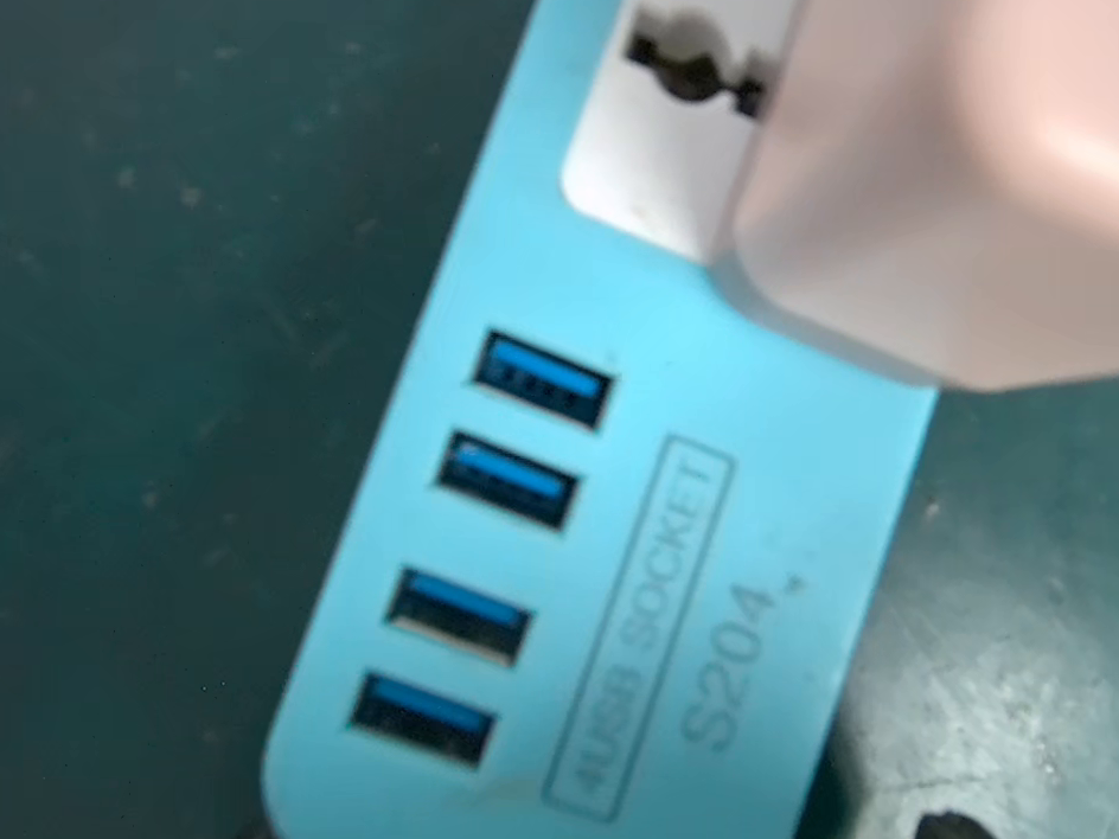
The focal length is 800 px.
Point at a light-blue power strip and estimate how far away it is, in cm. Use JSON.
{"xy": [563, 691], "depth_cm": 7.3}
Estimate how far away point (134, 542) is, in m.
0.098
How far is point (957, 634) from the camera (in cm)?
10.2
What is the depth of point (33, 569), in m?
0.096
